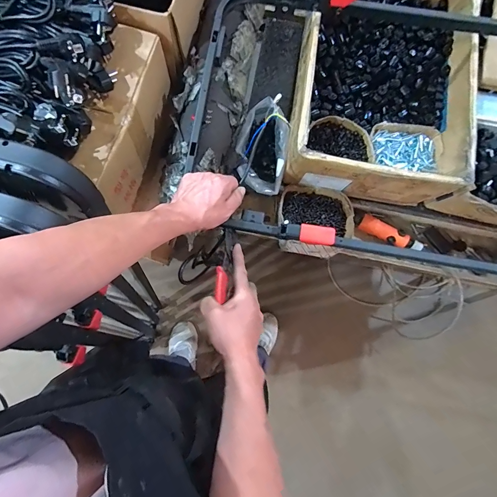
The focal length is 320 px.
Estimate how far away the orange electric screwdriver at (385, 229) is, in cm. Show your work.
Edges: (354, 216), (422, 250)
True span across the line of sight: about 18.7 cm
Span in the image = sqrt((422 - 354)^2 + (250 - 216)^2) = 76 px
Depth = focal length * true span / span in the image = 320 * 18.7 / 76 = 78.7 cm
